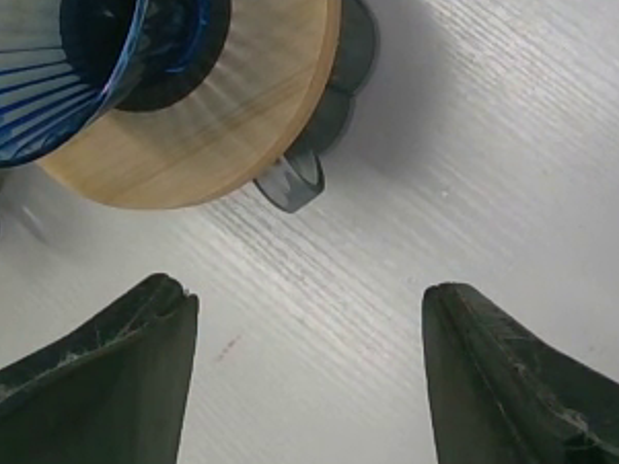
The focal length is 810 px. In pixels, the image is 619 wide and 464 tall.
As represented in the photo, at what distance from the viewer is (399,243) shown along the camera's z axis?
0.315 metres

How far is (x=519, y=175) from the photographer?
297 millimetres

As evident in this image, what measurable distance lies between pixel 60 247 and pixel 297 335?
0.399 feet

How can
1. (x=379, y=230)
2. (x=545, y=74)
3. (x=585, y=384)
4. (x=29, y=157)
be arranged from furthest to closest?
(x=379, y=230) → (x=545, y=74) → (x=29, y=157) → (x=585, y=384)

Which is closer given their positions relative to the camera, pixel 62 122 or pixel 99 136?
pixel 62 122

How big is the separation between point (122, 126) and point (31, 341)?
0.172 meters

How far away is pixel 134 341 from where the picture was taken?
0.351 feet

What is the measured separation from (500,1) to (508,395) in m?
0.238

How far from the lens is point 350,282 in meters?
0.323

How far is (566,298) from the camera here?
0.294m

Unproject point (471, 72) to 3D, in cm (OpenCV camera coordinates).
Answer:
(6.1, -6.0, 30.2)

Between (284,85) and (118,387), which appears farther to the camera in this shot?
(284,85)

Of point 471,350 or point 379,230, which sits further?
point 379,230

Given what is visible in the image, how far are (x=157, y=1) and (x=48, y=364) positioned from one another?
115 mm

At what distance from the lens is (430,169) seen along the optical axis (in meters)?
0.309

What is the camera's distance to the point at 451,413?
12.2 cm

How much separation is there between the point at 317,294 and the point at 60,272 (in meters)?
0.126

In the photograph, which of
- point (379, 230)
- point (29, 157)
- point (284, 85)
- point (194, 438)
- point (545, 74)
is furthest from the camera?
point (194, 438)

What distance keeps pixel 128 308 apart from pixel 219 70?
0.129m

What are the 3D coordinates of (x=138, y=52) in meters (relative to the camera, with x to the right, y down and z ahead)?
(-0.040, -0.042, 0.187)

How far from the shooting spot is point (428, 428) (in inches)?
12.38

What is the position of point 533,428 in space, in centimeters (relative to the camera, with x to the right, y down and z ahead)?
(2.2, 1.9, 8.0)

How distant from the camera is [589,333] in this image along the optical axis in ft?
0.957
